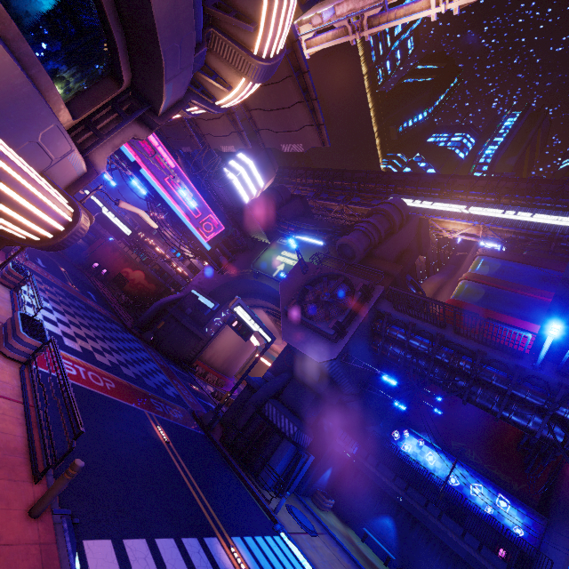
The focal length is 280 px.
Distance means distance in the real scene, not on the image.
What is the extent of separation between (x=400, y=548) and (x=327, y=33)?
118ft

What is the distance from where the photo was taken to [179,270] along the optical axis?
5434 cm

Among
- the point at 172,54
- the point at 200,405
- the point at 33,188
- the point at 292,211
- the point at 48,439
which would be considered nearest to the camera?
the point at 33,188

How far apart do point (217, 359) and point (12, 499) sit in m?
34.0

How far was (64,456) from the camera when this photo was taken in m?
6.10

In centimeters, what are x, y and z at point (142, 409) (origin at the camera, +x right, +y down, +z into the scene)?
(-694, 611, 1391)

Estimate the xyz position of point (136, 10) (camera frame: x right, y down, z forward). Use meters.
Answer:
(-1.84, -3.40, 3.53)

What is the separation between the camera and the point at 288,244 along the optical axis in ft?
103

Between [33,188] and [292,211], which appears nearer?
[33,188]

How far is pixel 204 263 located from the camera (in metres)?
57.9

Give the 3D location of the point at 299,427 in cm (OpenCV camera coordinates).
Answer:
(90, 872, 1739)

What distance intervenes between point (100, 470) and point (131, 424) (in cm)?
388

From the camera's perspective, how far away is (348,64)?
7362cm

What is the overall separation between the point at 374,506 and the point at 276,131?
26858mm

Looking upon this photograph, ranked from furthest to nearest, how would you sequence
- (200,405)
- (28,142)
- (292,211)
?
(292,211) → (200,405) → (28,142)

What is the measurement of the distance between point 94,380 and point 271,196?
29.7 metres

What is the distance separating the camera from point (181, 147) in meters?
19.1

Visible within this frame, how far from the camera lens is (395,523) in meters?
21.1

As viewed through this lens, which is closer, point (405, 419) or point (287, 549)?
point (287, 549)

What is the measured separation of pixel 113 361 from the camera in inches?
667

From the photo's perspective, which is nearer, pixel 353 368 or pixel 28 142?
pixel 28 142

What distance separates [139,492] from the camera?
8.45m

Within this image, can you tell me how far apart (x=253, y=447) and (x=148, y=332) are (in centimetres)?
1854
